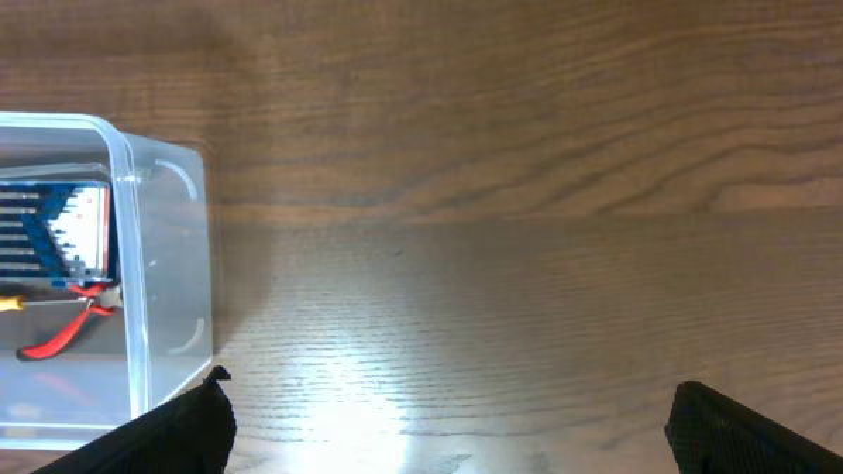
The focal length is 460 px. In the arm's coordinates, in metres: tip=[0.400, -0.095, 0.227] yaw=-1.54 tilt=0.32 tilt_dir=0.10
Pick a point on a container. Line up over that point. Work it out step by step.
Container: pixel (74, 394)
Going straight down, the gripper lands at: (456, 264)
Gap right in the picture ≈ -0.302 m
Gap up in the picture ≈ -0.107 m
Picture right, in the arm's axes = (cos(yaw), sin(yaw)) = (cos(-1.54), sin(-1.54)) = (0.031, -1.000)
Picture up, in the arm's axes = (-sin(yaw), cos(yaw)) = (1.000, 0.031)
Move = gap right · picture right + gap up · picture up = -0.302 · (0.031, -1.000) + (-0.107) · (1.000, 0.031) = (-0.116, 0.299) m
Target = tip + move = (0.400, -0.095) + (-0.116, 0.299) = (0.284, 0.204) m
Distance to move = √((-0.116)² + 0.299²) = 0.321 m
Lined up to begin with (within 0.02 m)? 0.321 ≥ 0.02, so no
